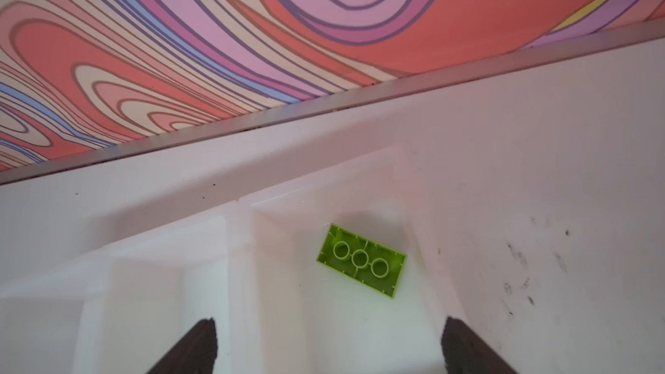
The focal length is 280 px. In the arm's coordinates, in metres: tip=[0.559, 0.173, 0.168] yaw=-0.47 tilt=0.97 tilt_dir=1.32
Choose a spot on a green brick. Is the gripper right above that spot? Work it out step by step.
Green brick: pixel (376, 272)
Going straight down, the gripper lands at: (378, 330)
Offset right in the picture ≈ 0.004 m
Offset up in the picture ≈ 0.036 m
Picture right, in the arm's axes = (cos(yaw), sin(yaw)) = (cos(-0.47), sin(-0.47)) = (0.892, -0.453)
Picture up, in the arm's axes = (-sin(yaw), cos(yaw)) = (0.453, 0.892)
Move = offset right × picture right + offset up × picture up = 0.004 × (0.892, -0.453) + 0.036 × (0.453, 0.892) = (0.020, 0.030) m
New position = tip + move = (0.559, 0.173) + (0.020, 0.030) = (0.579, 0.203) m
Distance to move = √(0.020² + 0.030²) = 0.036 m
Lined up (within 0.02 m)? 0.036 ≥ 0.02, so no
